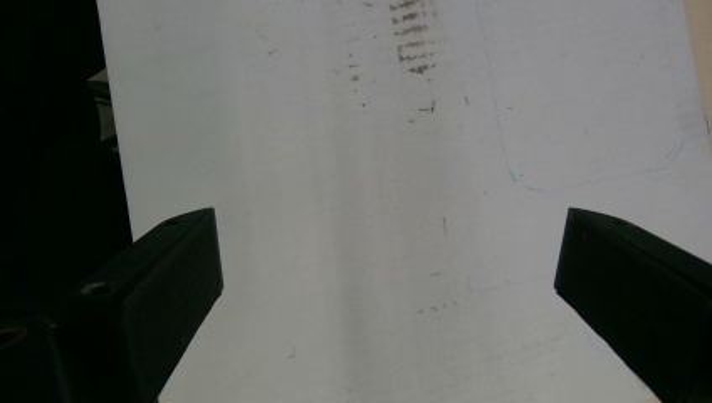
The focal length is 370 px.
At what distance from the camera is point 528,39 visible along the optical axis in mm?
315

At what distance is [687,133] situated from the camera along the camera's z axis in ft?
1.089

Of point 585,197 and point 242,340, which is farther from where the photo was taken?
point 585,197

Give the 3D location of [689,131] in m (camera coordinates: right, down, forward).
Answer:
(0.306, -0.063, 0.332)

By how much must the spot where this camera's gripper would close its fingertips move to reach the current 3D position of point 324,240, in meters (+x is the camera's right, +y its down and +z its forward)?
(-0.033, 0.025, 0.176)

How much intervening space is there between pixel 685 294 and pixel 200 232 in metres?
0.096

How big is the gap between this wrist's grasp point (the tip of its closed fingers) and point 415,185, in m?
0.191

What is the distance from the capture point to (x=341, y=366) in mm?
286

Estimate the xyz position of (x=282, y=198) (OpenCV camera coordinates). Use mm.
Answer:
(-56, -2, 285)

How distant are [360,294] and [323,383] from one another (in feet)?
0.244

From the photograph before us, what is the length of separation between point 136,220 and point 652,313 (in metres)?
0.298

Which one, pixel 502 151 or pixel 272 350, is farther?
pixel 502 151

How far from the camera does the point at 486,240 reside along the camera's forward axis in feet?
1.000

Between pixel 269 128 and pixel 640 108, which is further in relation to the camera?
pixel 640 108

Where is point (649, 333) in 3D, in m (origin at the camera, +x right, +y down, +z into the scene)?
(0.058, 0.026, 0.071)

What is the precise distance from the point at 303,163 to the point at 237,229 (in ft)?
0.234

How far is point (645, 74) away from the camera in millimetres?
328

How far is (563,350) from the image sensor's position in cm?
31.0

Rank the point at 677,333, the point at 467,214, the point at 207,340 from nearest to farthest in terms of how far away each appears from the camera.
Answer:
the point at 677,333, the point at 207,340, the point at 467,214

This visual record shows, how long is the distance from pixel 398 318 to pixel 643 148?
0.878ft

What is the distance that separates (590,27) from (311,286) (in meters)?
0.331

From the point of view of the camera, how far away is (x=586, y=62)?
32.1 cm

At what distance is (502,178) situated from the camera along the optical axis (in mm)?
308

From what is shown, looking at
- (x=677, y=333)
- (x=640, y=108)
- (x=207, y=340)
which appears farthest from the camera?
(x=640, y=108)

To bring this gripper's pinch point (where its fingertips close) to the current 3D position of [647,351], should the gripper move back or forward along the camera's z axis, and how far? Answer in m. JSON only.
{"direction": "back", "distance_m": 0.041}

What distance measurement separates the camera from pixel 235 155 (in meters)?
0.281

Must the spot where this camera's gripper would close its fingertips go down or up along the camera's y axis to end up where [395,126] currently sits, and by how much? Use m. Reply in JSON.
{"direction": "up", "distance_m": 0.067}
